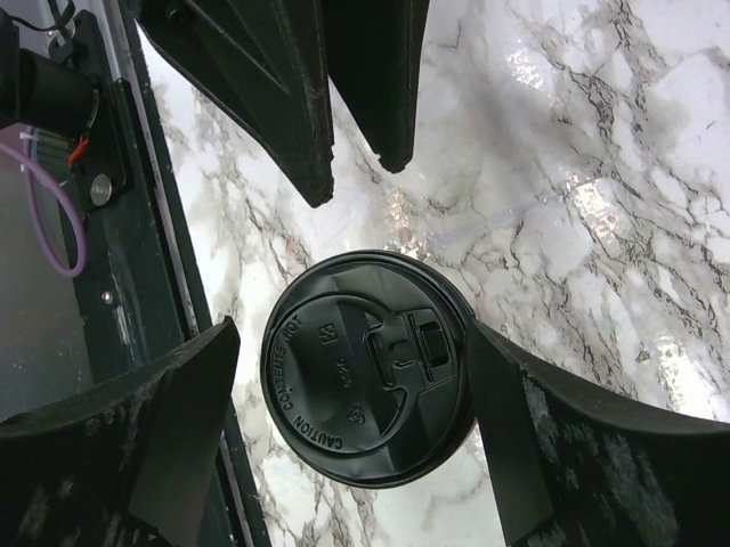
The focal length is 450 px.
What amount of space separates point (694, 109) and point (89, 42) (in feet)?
1.66

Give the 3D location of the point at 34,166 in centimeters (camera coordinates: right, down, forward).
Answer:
(-26.5, -8.7, 35.2)

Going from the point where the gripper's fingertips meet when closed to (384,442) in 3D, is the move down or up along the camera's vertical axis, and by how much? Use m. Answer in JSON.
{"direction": "down", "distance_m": 0.038}

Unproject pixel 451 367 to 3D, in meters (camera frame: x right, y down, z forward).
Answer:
(0.028, 0.031, 0.151)

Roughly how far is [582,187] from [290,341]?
7.03 inches

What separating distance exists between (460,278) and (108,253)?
334 millimetres

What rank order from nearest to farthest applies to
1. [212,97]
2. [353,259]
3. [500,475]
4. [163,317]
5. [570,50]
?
[500,475], [212,97], [353,259], [570,50], [163,317]

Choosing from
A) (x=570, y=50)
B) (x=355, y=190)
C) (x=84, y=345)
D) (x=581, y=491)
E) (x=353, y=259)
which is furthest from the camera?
(x=84, y=345)

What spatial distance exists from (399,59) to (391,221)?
0.15 meters

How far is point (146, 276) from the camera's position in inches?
15.64

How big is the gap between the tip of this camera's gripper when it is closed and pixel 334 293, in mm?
23

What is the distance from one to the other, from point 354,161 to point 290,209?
0.06 meters

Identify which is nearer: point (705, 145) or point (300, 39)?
point (300, 39)

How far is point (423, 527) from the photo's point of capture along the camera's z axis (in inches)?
10.85

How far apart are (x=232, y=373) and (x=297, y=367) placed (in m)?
0.03

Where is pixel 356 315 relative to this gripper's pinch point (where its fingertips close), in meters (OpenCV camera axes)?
(0.002, -0.005, 0.014)

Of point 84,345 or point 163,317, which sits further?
point 84,345

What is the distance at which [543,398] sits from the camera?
0.280ft

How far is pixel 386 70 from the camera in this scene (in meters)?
0.15

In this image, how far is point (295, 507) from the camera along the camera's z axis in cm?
31.8

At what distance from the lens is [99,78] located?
1.388 feet

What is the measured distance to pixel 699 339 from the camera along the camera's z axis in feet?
0.71

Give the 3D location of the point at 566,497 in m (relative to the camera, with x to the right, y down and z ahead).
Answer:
(0.033, 0.037, 0.075)

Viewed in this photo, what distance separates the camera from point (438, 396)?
15.1 cm

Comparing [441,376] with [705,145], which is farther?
[705,145]

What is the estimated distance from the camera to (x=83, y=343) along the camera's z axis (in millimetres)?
431

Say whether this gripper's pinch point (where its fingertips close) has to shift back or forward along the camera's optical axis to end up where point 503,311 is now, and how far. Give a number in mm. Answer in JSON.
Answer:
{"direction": "forward", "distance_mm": 110}
